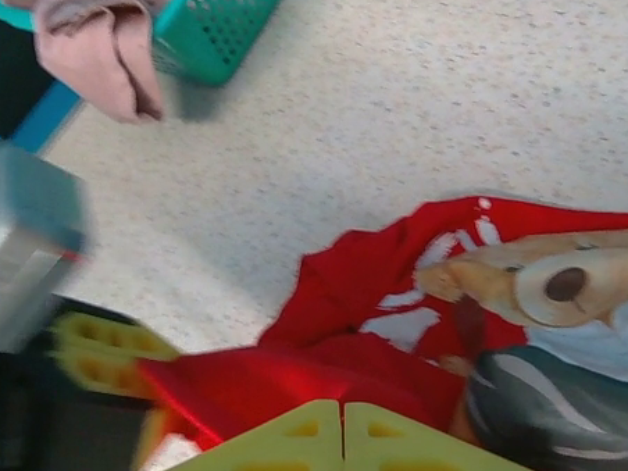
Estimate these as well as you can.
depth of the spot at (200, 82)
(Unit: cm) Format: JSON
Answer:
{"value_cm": 48.4}
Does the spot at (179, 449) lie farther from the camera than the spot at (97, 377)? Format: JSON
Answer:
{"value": true}
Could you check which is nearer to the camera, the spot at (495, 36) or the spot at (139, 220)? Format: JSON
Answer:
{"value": "spot at (495, 36)"}
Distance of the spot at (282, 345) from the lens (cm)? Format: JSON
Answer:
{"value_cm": 32.9}
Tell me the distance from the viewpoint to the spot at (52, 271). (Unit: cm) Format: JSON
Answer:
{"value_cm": 14.5}
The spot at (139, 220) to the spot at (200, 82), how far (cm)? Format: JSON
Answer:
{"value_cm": 13.3}
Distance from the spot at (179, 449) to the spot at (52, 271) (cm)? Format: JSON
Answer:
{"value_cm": 25.3}
